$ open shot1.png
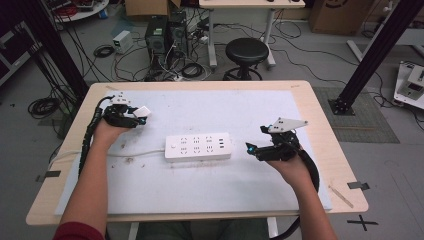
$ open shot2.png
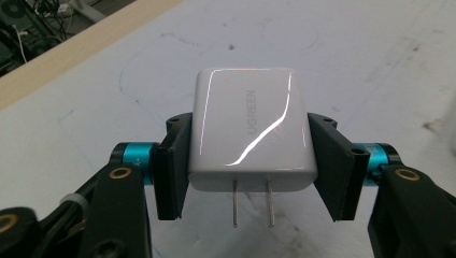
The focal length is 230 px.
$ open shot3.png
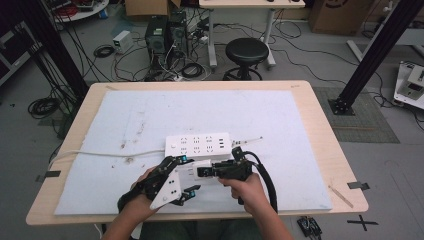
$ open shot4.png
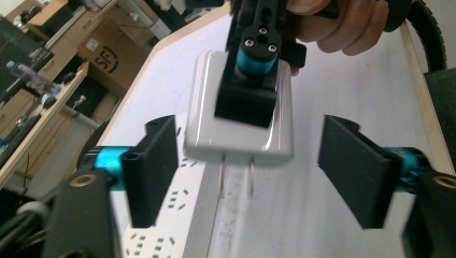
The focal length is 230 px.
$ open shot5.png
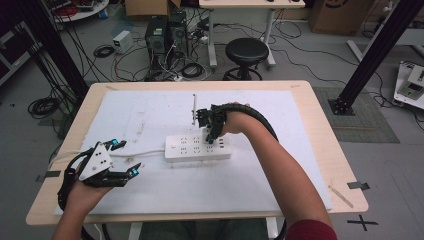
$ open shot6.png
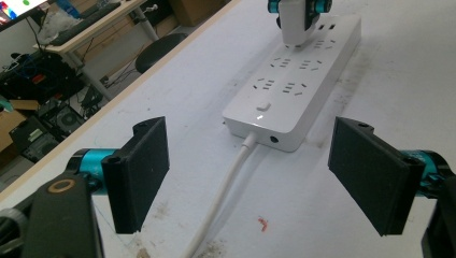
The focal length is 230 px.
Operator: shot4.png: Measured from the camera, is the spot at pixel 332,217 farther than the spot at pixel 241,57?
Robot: Yep
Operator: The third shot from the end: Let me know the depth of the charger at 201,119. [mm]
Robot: Approximately 100 millimeters
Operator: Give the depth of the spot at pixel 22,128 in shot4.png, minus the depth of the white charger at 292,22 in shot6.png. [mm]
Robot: 1047 millimeters
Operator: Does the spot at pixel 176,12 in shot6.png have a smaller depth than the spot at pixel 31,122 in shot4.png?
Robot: Nope
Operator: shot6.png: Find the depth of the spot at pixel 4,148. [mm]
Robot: Approximately 1782 millimeters
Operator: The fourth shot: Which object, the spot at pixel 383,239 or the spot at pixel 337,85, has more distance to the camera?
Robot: The spot at pixel 337,85
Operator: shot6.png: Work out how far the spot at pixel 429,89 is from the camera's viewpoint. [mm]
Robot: Approximately 225 millimeters
